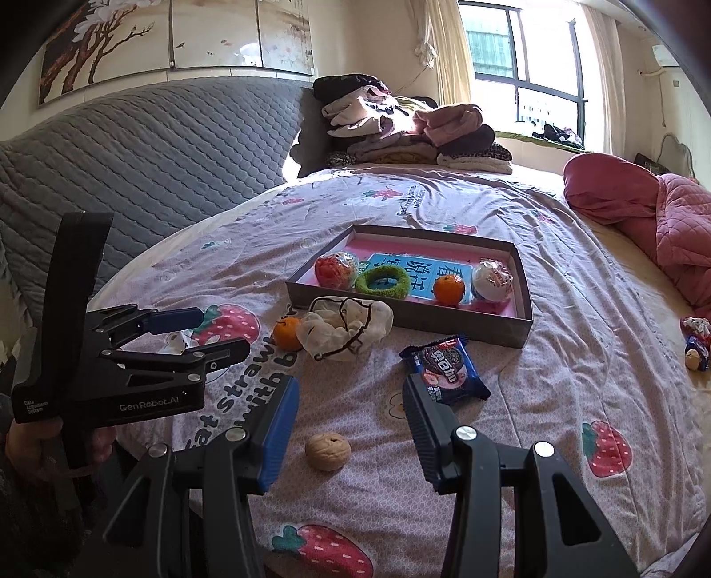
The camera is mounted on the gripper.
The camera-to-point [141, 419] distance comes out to ten centimetres.
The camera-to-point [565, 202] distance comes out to sixty-one centimetres.
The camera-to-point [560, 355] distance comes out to twenty-four centimetres.
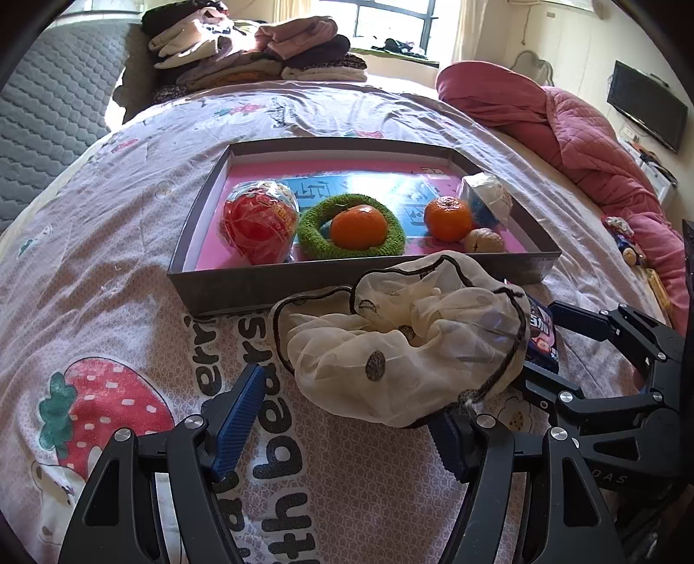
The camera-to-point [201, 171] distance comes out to twenty-seven centimetres.
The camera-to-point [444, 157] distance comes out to thirty-two centimetres.
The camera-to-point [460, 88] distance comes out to sixty-one centimetres.
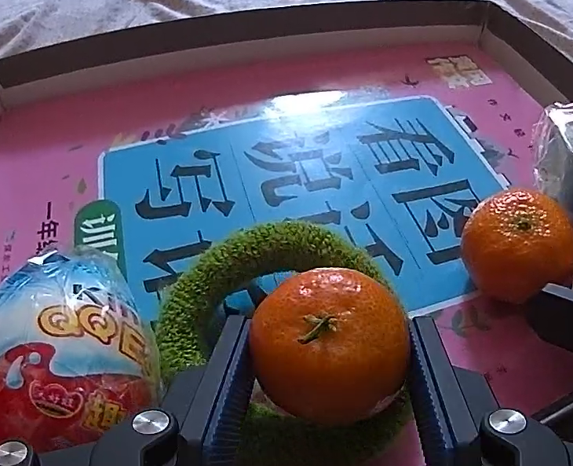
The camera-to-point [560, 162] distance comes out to sixteen centimetres.
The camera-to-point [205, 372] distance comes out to ten centimetres.
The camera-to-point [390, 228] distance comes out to eighteen centimetres.
